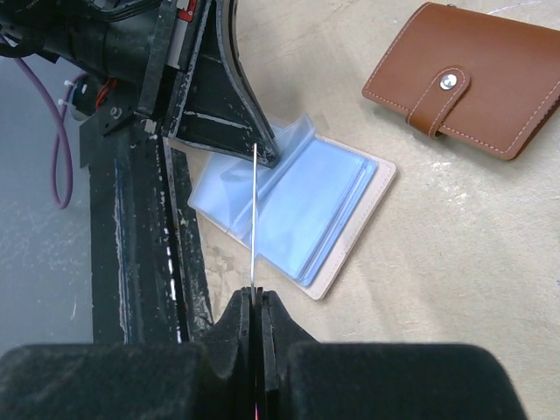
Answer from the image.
Input: I'm wondering how far the point at (114, 180) is from the point at (26, 205). In centimetres, please.
Output: ~19.2 centimeters.
Input: Give me the range from the camera to the point at (218, 189). In centimetres, please.
Output: ~33.3 centimeters.
Input: Which of the point at (50, 311) and the point at (26, 205) is at the greater distance from the camera?
Output: The point at (26, 205).
